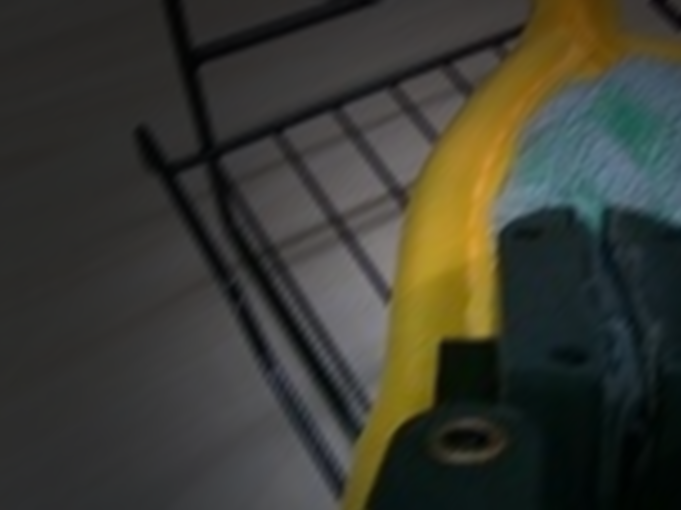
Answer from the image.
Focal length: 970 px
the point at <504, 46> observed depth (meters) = 0.32
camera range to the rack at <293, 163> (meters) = 0.29
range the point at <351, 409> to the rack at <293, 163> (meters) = 0.08
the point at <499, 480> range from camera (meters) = 0.07
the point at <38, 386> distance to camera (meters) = 0.26
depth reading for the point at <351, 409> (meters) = 0.25
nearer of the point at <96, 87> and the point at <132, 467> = point at <132, 467>
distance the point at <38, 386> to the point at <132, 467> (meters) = 0.03
